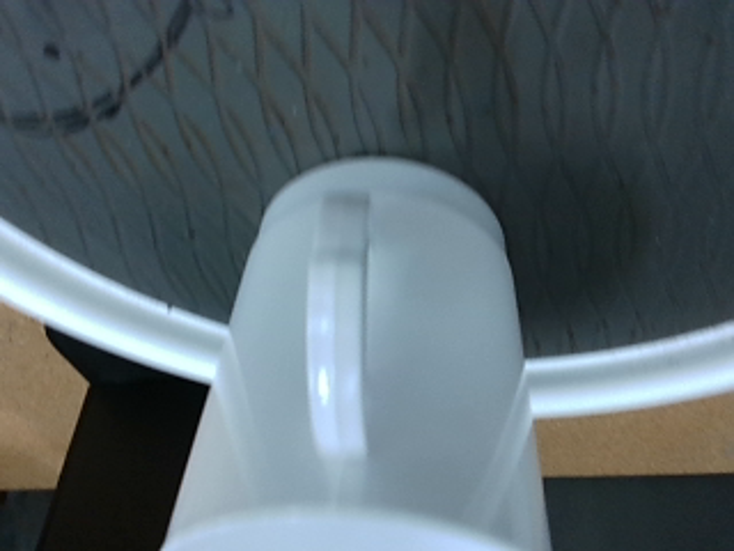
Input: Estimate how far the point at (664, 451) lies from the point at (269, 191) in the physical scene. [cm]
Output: Approximately 60.5 cm.
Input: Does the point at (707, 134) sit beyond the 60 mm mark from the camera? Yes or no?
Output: Yes.
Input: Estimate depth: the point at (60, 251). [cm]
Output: Approximately 19.0 cm.
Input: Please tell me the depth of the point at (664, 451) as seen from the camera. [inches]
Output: Approximately 26.2 in.
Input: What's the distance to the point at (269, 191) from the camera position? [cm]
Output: Approximately 17.0 cm.
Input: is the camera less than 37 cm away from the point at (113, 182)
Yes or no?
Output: Yes.
